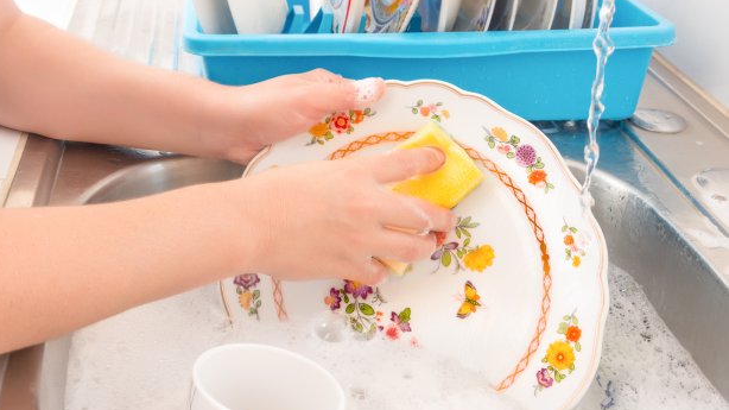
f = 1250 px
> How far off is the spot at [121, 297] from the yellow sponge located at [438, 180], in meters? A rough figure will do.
0.23m
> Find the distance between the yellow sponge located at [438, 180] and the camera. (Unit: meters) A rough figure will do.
0.81m
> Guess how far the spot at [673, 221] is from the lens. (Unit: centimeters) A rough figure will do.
85cm
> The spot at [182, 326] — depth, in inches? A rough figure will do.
33in
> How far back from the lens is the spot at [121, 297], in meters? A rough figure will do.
0.70m
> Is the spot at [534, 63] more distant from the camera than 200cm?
no
